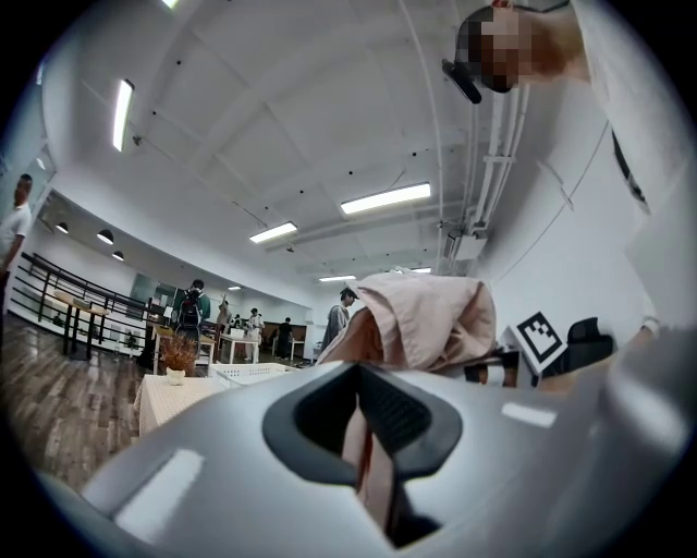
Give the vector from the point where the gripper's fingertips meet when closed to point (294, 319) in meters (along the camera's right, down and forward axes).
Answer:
(-2.052, 1.449, 5.495)

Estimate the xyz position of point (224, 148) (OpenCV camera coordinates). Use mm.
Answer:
(-2106, -2151, 1890)

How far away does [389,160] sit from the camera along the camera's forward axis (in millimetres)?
2220

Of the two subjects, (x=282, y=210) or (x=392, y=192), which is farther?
(x=282, y=210)

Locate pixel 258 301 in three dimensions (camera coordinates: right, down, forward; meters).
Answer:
(-3.581, 0.901, 5.799)

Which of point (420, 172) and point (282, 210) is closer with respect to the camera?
point (420, 172)

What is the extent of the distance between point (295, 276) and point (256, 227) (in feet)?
7.47

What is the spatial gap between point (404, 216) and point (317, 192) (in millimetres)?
1795

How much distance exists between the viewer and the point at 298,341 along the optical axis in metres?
5.22

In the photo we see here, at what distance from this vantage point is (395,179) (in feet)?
8.29

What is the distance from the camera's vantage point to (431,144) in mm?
1856

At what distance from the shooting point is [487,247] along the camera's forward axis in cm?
299.8

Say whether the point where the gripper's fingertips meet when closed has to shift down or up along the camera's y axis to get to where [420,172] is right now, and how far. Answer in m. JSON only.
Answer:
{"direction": "up", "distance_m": 1.804}

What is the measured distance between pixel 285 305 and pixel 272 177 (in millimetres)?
4477

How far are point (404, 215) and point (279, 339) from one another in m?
5.29

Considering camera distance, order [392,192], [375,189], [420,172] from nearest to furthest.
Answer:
[392,192], [420,172], [375,189]

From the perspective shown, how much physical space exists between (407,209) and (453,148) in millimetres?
1337

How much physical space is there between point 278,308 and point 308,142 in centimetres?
539.1

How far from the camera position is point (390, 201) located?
1993mm

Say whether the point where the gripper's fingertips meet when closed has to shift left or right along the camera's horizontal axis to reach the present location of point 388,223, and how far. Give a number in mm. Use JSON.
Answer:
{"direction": "right", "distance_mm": 744}

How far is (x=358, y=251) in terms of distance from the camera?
460.2cm

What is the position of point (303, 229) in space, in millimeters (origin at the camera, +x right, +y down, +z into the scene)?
(-1231, -1239, 3995)

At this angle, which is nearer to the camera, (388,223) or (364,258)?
(388,223)

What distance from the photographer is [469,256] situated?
3191 millimetres

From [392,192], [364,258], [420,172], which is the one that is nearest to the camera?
[392,192]

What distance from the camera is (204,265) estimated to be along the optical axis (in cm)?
295.1

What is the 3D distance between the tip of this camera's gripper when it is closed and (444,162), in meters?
3.10
